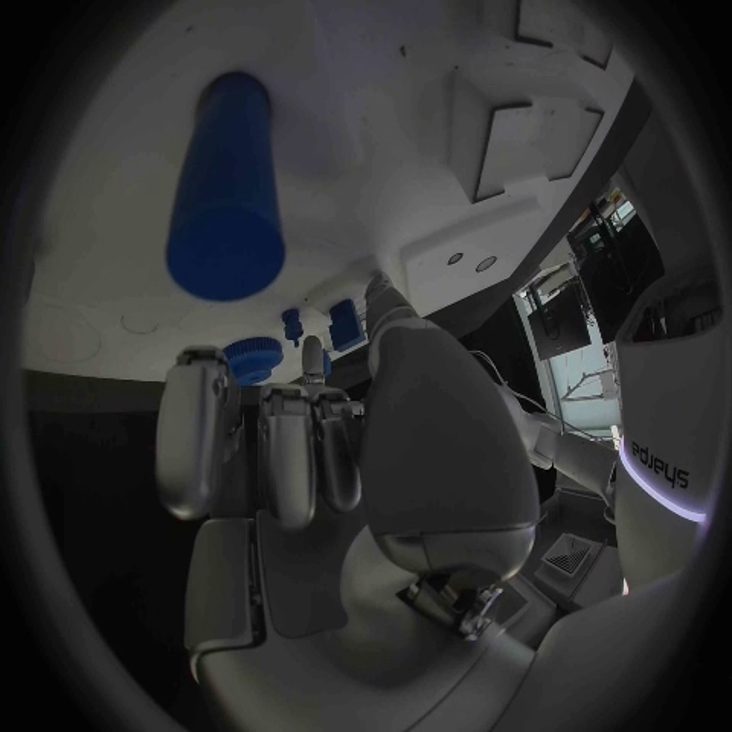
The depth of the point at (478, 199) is 69 millimeters.
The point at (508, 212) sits 106 millimeters from the camera.
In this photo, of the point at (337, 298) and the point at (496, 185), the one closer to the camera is the point at (496, 185).
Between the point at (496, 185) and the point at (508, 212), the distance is 67 millimeters.
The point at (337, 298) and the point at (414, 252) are 57 millimeters apart.
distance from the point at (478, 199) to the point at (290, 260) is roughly 94 millimeters
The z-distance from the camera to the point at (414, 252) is 124 millimeters.
